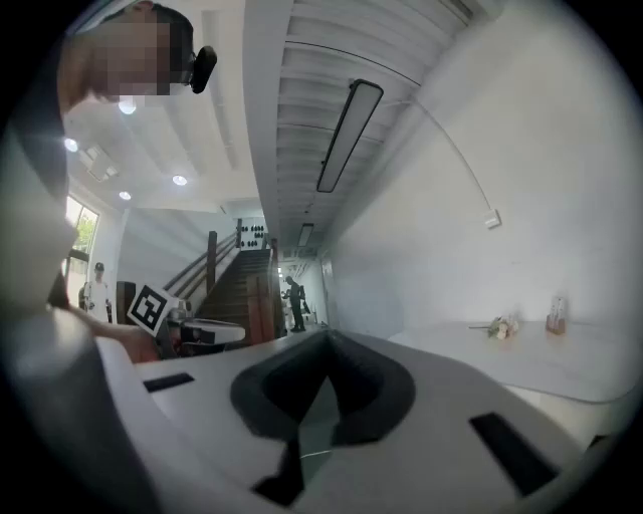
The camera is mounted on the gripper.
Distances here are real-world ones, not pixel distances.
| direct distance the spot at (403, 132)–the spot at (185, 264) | 3.54 m |
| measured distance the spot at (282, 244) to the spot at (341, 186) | 2.78 m |
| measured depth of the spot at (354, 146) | 1.12 m |
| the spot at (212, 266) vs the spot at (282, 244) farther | the spot at (282, 244) |
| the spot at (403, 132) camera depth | 1.12 m |
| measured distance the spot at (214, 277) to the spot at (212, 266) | 0.25 m |
